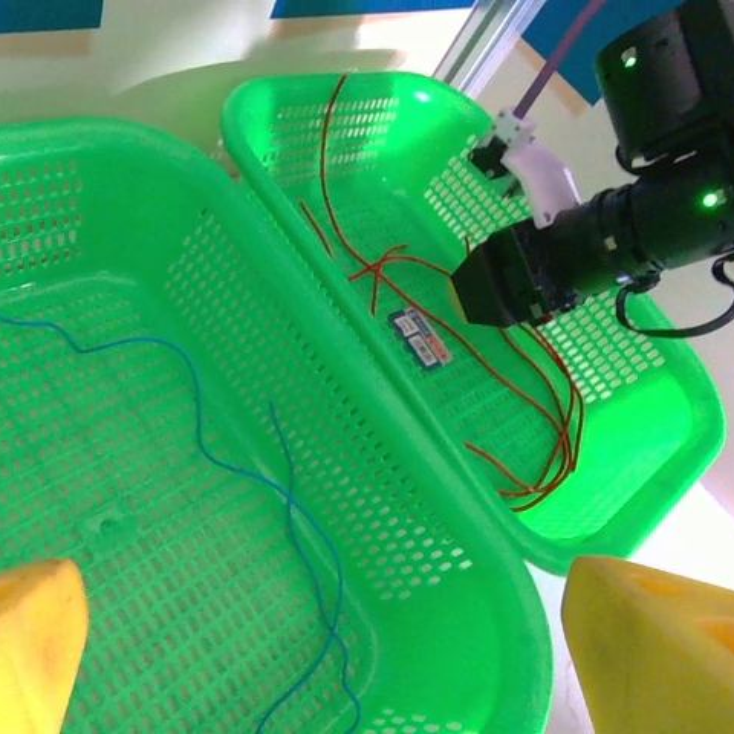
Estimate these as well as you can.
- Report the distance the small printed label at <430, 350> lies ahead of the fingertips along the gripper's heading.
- 361 millimetres
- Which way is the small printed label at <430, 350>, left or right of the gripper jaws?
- right
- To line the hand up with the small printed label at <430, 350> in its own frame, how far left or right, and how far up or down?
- 86 millimetres right and 121 millimetres down
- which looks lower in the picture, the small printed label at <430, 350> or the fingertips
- the fingertips
